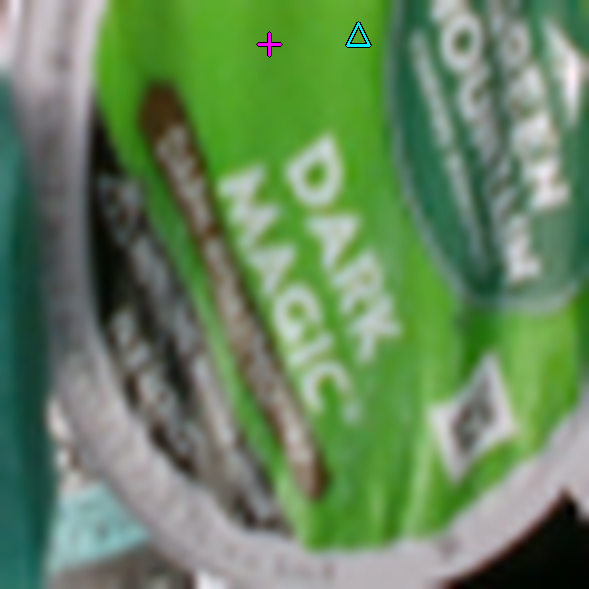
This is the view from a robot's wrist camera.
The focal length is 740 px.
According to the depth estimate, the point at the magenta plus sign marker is 8.8 centimeters from the camera.
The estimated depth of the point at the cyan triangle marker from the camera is 8.8 centimeters.
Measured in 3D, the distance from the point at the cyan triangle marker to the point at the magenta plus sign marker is 1.1 centimeters.
